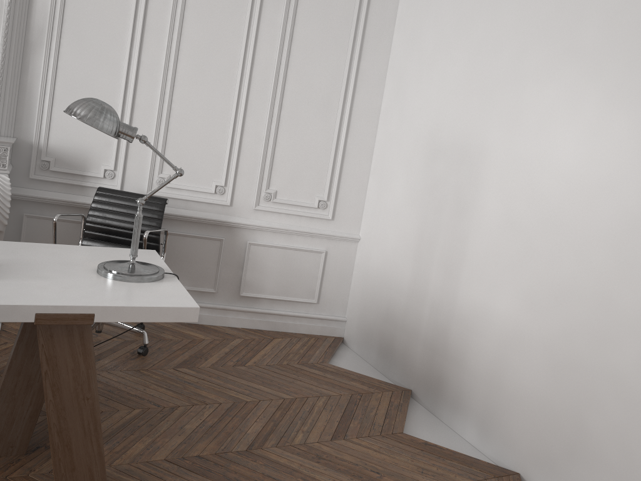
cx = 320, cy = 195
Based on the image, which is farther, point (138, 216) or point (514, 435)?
point (514, 435)

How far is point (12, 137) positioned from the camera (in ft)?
12.0

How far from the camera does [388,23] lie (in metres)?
4.07

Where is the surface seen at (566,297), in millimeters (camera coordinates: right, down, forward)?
(1138, 469, 2557)

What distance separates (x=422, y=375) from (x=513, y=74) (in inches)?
72.8

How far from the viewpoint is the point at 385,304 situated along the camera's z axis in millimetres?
3809

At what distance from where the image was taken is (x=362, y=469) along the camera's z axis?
2499mm

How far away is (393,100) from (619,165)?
186 centimetres

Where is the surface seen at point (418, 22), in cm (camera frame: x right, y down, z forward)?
(68, -120, 382)

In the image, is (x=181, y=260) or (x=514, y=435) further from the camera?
(x=181, y=260)

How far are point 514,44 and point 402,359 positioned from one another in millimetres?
2031

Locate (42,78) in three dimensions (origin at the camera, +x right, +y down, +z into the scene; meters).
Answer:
(-1.84, -0.77, 3.65)

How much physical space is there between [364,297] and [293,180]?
100 centimetres

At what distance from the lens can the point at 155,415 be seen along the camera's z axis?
8.76 feet

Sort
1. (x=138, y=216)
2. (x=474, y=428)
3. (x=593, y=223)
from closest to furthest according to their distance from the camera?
1. (x=138, y=216)
2. (x=593, y=223)
3. (x=474, y=428)

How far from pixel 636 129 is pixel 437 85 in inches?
56.0

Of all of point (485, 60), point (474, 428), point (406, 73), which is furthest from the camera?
point (406, 73)

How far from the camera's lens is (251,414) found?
2.83 m

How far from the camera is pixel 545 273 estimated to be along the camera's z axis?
267 cm

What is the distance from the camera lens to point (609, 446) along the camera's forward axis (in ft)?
7.56

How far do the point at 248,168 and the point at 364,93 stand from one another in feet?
3.34

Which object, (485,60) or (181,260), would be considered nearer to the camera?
(485,60)

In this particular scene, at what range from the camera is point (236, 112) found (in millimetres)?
3931
